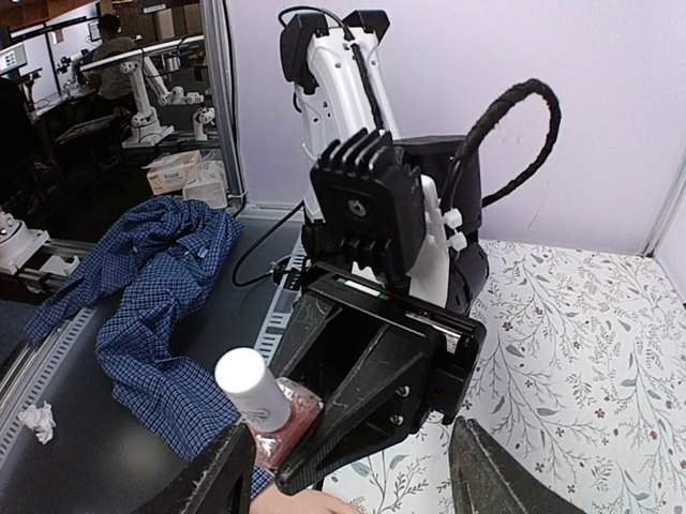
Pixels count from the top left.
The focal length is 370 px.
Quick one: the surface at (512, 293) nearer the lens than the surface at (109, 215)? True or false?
True
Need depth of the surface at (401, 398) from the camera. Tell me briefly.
The surface at (401, 398) appears at a camera distance of 0.147 m.
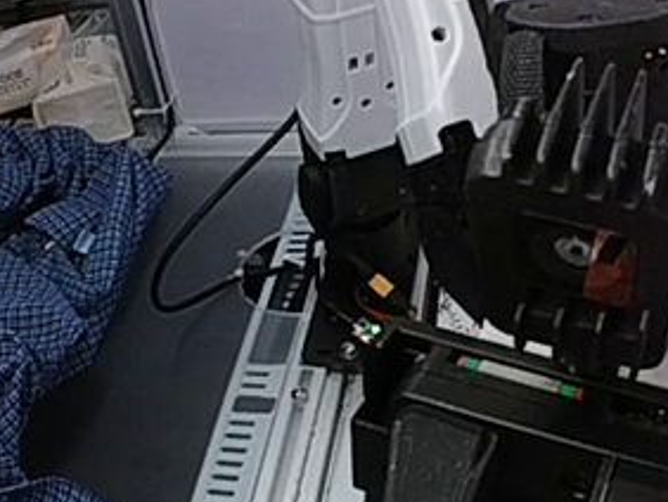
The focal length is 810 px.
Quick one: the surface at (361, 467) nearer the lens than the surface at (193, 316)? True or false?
True
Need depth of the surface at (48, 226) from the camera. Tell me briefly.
The surface at (48, 226) appears at a camera distance of 0.670 m.
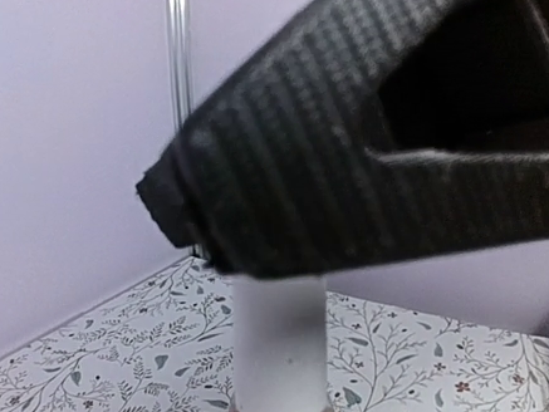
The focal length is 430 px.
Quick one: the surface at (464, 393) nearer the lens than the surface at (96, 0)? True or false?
True
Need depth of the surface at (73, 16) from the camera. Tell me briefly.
The surface at (73, 16) appears at a camera distance of 0.586 m.
